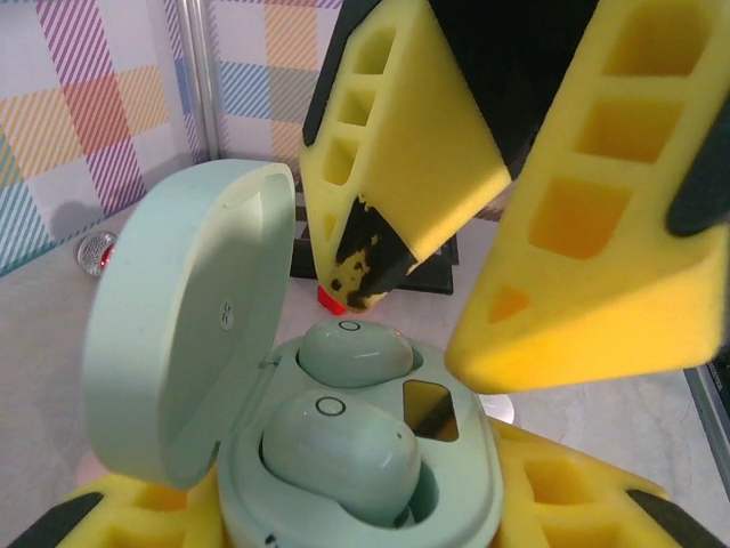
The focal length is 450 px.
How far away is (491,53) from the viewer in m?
0.099

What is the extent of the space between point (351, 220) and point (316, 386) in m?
0.033

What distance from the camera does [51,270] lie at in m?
0.512

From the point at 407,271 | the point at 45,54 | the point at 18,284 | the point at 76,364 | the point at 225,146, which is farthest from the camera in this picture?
the point at 225,146

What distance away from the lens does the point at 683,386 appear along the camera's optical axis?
404mm

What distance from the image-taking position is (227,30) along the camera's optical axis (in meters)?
0.722

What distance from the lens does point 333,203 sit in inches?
3.60

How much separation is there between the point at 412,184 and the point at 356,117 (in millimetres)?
19

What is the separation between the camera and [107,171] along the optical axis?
2.087 feet

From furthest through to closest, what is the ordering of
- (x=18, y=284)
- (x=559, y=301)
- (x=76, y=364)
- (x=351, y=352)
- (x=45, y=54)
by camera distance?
(x=45, y=54) > (x=18, y=284) > (x=76, y=364) > (x=351, y=352) > (x=559, y=301)

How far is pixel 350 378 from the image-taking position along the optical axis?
0.075 m

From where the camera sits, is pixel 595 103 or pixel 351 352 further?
pixel 351 352

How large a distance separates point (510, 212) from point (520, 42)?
6.4 centimetres

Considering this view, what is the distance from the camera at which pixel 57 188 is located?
1.859ft

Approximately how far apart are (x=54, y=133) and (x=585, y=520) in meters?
0.670

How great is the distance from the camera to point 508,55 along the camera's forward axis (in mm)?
103

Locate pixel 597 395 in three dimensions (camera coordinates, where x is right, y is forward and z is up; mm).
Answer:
(209, 390, -105)

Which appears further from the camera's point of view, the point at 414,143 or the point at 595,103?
the point at 414,143

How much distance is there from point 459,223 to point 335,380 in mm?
55

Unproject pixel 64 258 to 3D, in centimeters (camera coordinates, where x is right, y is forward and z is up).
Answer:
(-35.2, 53.1, 2.0)

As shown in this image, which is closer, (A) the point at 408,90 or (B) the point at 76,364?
(A) the point at 408,90

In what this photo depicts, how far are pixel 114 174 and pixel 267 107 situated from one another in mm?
274

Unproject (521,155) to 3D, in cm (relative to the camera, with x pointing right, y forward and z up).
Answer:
(4.3, 11.9, 3.2)
